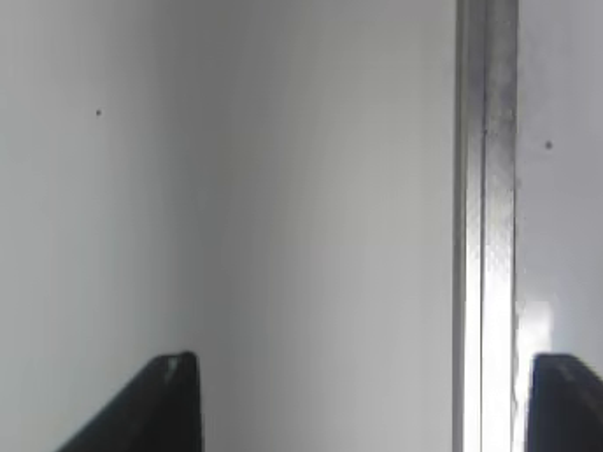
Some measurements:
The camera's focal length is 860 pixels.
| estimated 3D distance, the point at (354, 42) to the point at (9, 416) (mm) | 182 |
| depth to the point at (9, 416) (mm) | 320 |
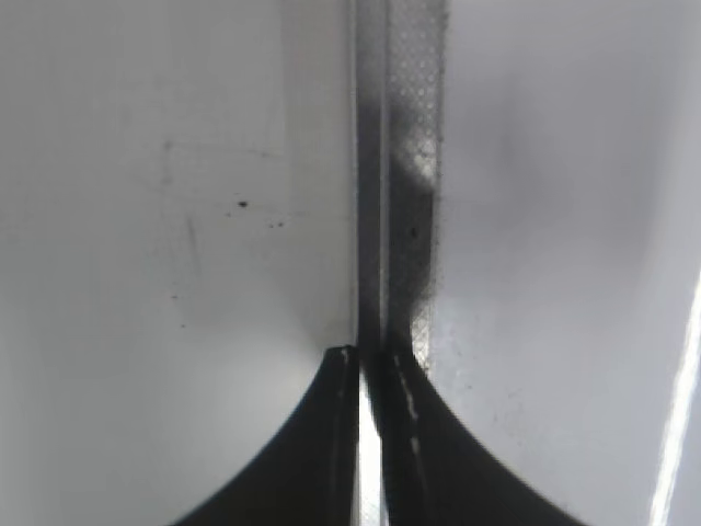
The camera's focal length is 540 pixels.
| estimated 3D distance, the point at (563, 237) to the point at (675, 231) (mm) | 24 |
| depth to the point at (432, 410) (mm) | 89 |
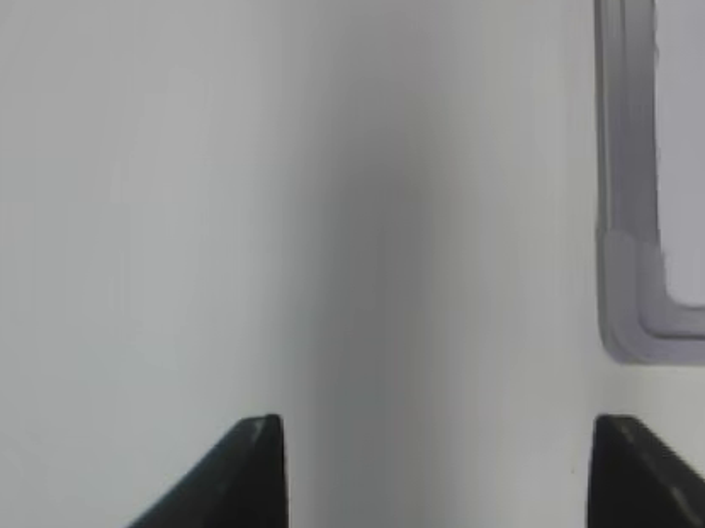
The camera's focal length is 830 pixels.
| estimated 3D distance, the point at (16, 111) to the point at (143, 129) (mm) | 56 |
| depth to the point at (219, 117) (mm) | 335 |
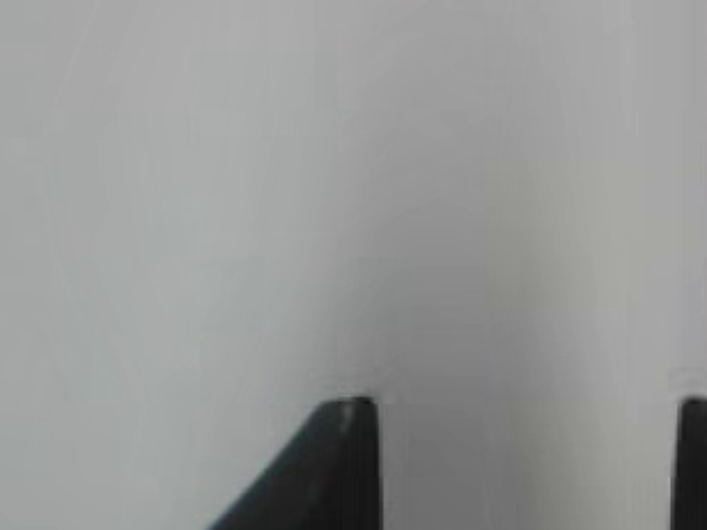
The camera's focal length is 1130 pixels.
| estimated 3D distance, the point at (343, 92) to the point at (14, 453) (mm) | 149 |
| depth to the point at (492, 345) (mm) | 336 |
